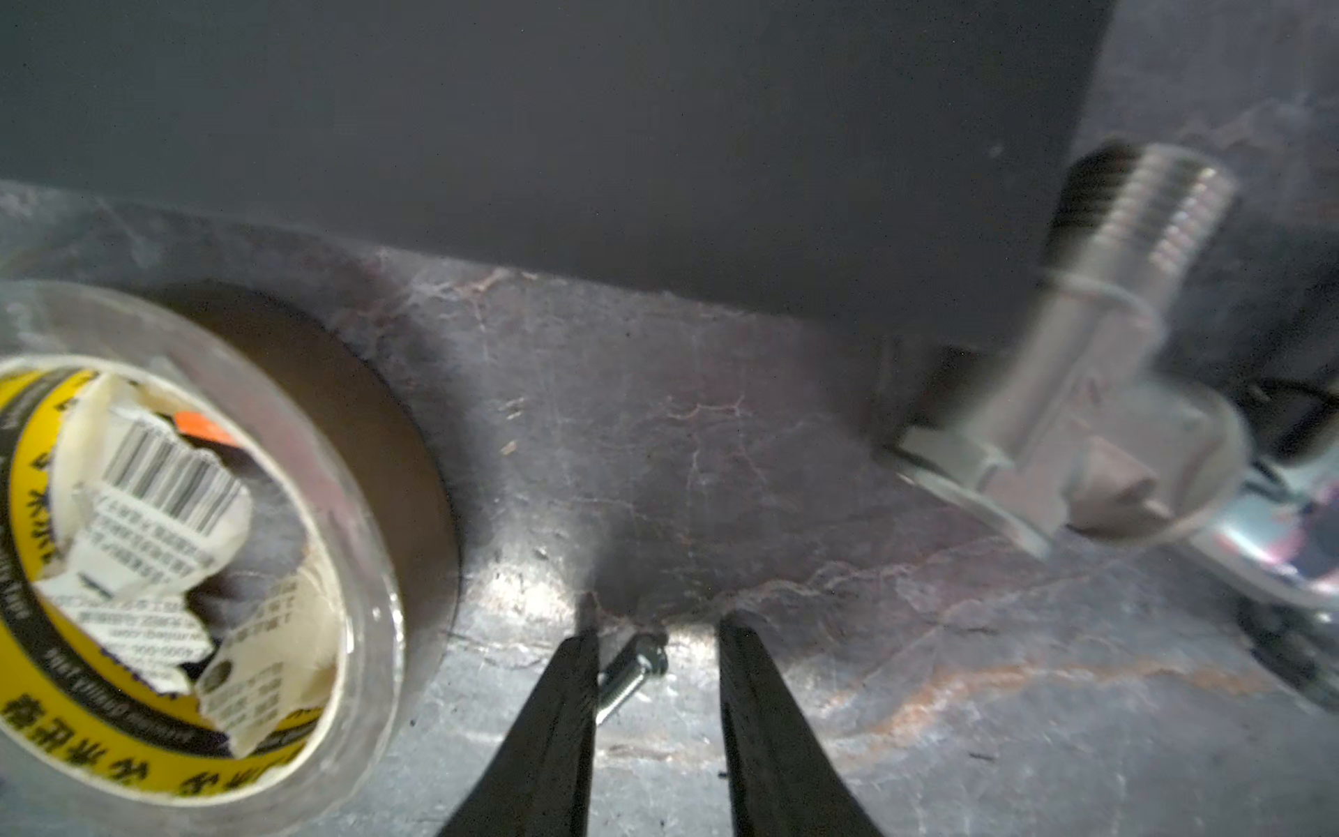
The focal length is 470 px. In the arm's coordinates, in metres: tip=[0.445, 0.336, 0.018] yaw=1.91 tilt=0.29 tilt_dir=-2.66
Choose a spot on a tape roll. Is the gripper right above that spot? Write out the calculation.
Tape roll: pixel (114, 748)
Going straight down, the gripper lands at: (663, 655)
Offset right in the picture ≈ -0.109 m
Offset up in the picture ≈ -0.014 m
Picture right, in the arm's axes = (cos(yaw), sin(yaw)) = (cos(1.91), sin(1.91)) = (-0.333, 0.943)
Picture up, in the arm's axes = (-sin(yaw), cos(yaw)) = (-0.943, -0.333)
Move = offset right · picture right + offset up · picture up = -0.109 · (-0.333, 0.943) + (-0.014) · (-0.943, -0.333) = (0.049, -0.098) m
Goal = tip + move = (0.445, 0.336) + (0.049, -0.098) = (0.494, 0.238) m
Distance to move = √(0.049² + (-0.098)²) = 0.110 m
Lined up (within 0.02 m)? 0.110 ≥ 0.02, so no
